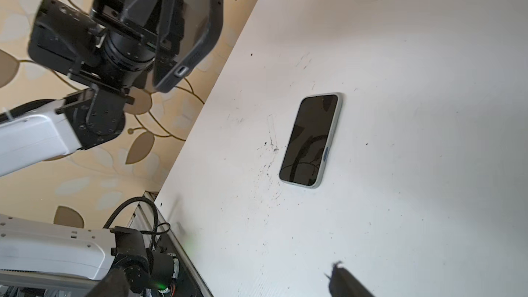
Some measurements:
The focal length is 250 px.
**Question:** How far does the camera sit from the phone @ 320,107?
**Answer:** 41 cm

**Question:** What would a ruler say the phone @ 320,107 is, lengthwise?
**Answer:** 15 cm

